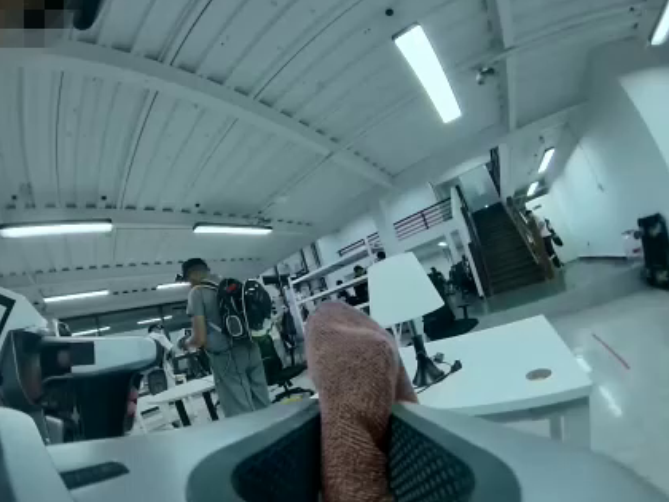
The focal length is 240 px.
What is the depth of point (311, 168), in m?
3.009
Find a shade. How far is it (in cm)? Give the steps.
Pixel: (402, 290)
Endpoints: (382, 259), (411, 318)
Size in the image = sqrt((411 - 382)**2 + (318 - 259)**2) = 66 px
Real size ~ 17.9 cm
Depth = focal length * real size / size in the image = 240 * 17.9 / 66 = 65.1 cm
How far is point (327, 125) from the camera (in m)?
2.312
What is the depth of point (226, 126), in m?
1.883
